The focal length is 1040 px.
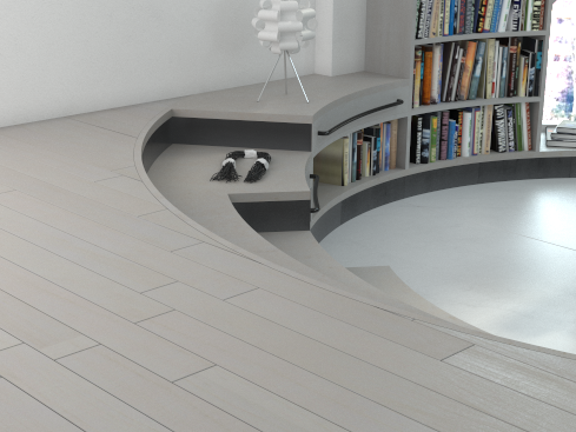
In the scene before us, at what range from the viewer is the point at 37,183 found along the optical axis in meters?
3.79

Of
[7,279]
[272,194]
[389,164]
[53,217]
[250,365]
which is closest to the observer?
[250,365]

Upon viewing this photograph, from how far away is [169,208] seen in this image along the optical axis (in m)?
3.50

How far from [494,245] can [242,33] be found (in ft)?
5.61

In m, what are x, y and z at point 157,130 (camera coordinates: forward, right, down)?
(4.81, -0.60, -0.40)

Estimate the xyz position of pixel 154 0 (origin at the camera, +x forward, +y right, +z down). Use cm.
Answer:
(508, -65, -105)

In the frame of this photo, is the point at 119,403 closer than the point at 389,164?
Yes

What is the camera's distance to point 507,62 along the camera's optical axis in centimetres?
623

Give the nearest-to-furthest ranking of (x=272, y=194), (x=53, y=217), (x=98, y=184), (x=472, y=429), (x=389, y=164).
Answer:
(x=472, y=429), (x=53, y=217), (x=98, y=184), (x=272, y=194), (x=389, y=164)

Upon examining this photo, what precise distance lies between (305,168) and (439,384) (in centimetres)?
253

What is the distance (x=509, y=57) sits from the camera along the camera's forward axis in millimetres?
6207

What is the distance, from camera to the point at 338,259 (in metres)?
5.06

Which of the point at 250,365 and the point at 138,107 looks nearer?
the point at 250,365

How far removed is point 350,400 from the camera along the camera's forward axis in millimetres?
2217

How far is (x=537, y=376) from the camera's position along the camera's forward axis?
2340mm

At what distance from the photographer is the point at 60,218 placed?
3.40 metres

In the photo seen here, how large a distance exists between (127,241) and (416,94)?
10.3 feet

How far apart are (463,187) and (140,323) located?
3.95 meters

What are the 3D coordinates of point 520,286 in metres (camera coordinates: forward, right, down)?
(4.74, 1.05, 0.32)

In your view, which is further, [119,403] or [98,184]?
[98,184]

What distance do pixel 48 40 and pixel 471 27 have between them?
2.53m

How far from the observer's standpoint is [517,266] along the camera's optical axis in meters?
4.99

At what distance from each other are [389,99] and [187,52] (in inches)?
45.9
